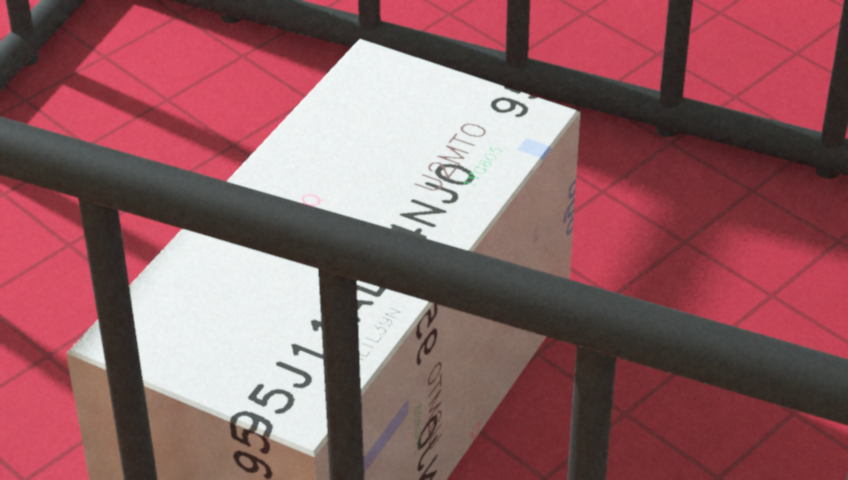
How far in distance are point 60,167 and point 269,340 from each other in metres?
0.092

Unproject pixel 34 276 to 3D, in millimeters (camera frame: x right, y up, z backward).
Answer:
(-109, -10, -561)

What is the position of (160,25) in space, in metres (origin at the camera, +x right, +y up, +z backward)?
(-0.085, 0.069, -0.647)

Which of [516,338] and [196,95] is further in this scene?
[196,95]

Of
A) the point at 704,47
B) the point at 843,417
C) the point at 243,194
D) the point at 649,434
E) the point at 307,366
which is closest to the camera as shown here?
the point at 843,417

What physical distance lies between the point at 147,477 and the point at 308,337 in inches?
1.91

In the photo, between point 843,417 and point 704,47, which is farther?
point 704,47

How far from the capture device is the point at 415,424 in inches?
18.51

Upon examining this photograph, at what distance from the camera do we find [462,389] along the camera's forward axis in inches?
19.40

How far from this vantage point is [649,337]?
33.3cm

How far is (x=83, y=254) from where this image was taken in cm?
56.8

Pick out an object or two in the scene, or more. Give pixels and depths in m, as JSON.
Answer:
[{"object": "box", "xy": [263, 309], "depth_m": 0.452}]

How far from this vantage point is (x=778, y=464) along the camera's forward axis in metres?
0.509

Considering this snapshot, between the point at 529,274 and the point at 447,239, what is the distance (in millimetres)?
127

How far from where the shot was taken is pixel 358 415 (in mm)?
383

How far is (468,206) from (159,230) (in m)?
0.131

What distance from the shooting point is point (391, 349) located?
1.451 ft

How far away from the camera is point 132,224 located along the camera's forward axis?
57.7 centimetres
